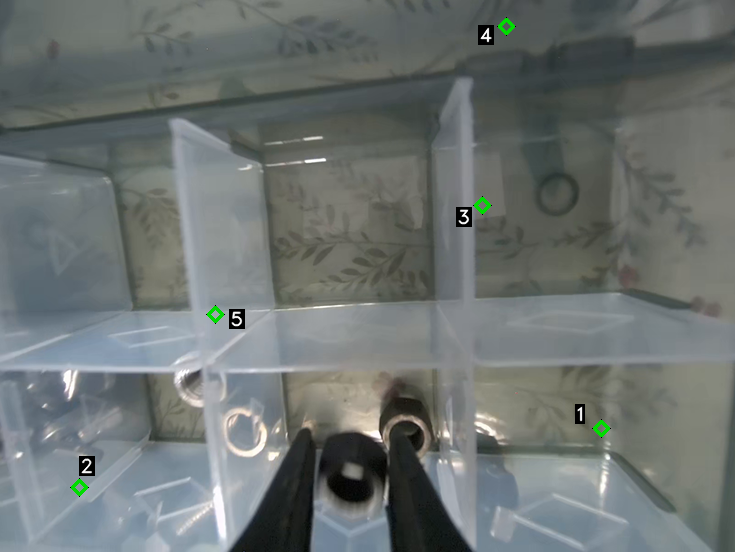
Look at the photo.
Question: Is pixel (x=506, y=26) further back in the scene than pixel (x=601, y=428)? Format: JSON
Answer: {"estimate": false}

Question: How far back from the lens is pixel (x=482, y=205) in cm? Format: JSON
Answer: {"estimate_cm": 12.9}

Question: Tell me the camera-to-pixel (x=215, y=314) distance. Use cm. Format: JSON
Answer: {"estimate_cm": 9.0}

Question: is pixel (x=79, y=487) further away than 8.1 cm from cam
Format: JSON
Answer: {"estimate": true}

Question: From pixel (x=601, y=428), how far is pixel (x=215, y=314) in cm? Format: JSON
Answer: {"estimate_cm": 16.1}

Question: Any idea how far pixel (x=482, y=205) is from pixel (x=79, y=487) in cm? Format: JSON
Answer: {"estimate_cm": 19.2}

